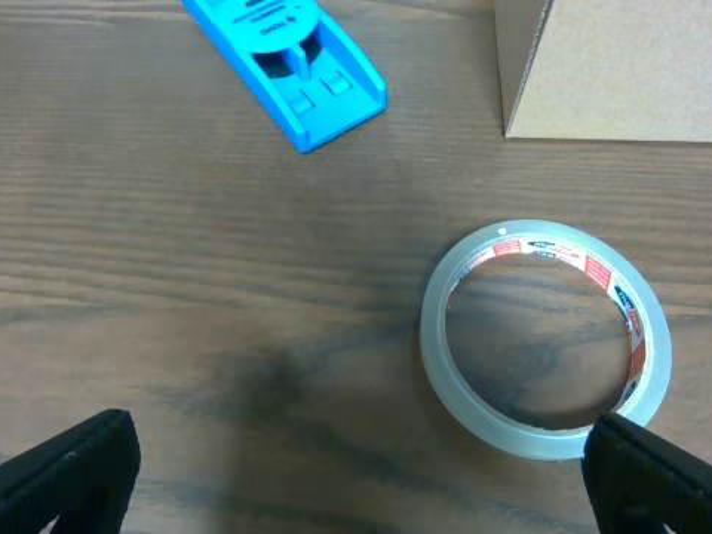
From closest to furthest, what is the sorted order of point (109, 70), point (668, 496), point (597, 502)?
point (668, 496) < point (597, 502) < point (109, 70)

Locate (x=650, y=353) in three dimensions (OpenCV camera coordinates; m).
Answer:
(0.108, 0.032, 0.175)

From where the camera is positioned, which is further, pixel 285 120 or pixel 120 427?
pixel 285 120

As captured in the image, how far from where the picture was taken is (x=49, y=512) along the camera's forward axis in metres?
0.072

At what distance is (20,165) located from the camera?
24.5cm

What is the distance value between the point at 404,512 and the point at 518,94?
0.574ft

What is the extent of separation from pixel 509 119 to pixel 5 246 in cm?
24.4

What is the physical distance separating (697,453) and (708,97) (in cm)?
14.4

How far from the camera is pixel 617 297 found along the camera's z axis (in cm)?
19.3

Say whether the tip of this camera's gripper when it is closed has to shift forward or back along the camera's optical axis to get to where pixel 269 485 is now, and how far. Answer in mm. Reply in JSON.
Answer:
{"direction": "forward", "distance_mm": 78}

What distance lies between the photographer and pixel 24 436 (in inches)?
7.31

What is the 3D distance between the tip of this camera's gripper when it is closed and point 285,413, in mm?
96

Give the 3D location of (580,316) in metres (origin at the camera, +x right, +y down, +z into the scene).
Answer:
(0.091, 0.020, 0.194)

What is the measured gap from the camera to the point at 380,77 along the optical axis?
0.235m

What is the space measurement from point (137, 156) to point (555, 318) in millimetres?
212

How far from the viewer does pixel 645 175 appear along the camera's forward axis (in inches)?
8.72

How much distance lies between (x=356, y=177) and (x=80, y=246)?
0.132 metres

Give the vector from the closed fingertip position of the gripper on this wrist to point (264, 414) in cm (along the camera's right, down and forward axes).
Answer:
(-3.4, 2.3, 8.9)

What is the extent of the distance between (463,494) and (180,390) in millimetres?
114

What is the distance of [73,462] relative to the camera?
78mm

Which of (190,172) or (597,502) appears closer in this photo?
(597,502)

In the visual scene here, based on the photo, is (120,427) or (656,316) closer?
(120,427)

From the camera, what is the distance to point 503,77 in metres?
0.240

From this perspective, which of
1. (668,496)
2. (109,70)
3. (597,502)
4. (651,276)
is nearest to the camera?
(668,496)

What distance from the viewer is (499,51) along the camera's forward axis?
0.257 metres

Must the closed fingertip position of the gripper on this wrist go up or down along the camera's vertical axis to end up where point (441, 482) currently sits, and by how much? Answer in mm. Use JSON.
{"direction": "down", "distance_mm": 43}

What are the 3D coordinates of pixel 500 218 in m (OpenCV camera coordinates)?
(0.065, -0.022, 0.216)
